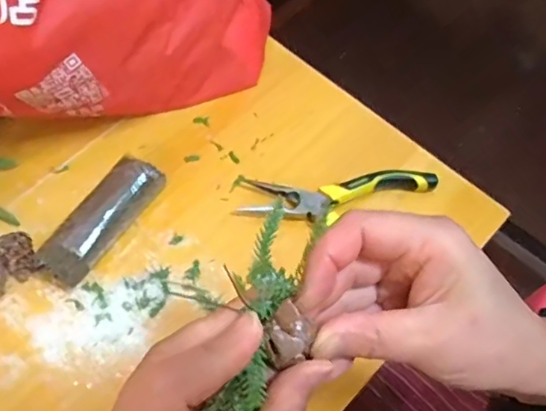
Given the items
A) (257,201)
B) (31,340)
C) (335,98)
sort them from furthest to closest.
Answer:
1. (335,98)
2. (257,201)
3. (31,340)

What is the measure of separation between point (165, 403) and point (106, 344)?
0.256 m

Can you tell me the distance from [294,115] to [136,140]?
0.451 ft

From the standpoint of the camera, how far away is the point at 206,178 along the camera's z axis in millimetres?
479

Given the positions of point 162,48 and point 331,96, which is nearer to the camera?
point 162,48

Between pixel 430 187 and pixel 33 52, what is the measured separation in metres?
0.303

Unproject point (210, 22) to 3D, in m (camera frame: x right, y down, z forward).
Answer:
(-0.049, -0.145, 0.476)

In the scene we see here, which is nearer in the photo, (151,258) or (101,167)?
(151,258)

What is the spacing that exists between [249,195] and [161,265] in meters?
0.090

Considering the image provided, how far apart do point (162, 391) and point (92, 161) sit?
0.354m

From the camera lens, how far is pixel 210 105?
0.514m

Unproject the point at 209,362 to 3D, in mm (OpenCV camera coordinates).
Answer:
(-20, 50, 180)

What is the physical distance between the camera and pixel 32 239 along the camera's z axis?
44.3 centimetres

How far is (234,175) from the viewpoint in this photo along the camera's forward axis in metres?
0.478

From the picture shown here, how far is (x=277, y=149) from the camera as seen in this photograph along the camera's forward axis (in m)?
0.489

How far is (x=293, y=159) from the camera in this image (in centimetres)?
48.2

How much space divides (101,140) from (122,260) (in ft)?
0.385

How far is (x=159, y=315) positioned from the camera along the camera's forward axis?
1.365 feet

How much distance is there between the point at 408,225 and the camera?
0.733ft

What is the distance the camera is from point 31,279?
0.434 metres

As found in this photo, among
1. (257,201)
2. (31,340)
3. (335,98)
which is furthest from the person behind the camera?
(335,98)

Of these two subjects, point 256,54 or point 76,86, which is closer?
point 76,86

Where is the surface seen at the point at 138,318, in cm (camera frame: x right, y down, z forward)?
(-9.8, 8.3, 41.3)
